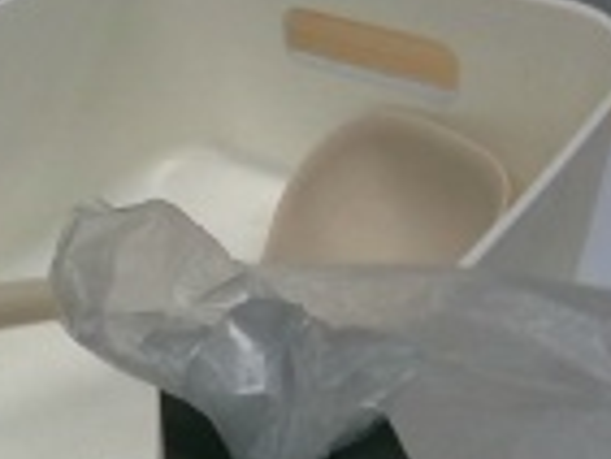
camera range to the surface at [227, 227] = 36.0 cm
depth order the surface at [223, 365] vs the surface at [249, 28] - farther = The surface at [249, 28]
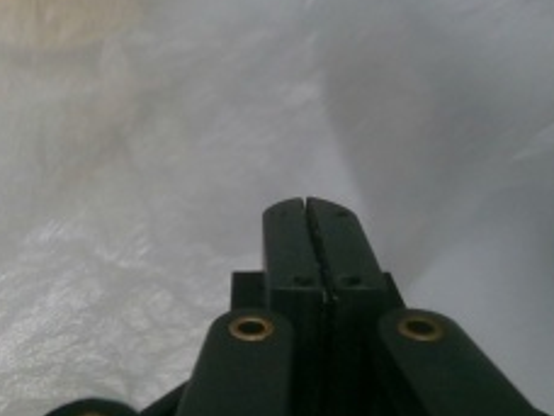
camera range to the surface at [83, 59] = 20.2 cm
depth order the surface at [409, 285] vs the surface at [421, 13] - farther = The surface at [421, 13]
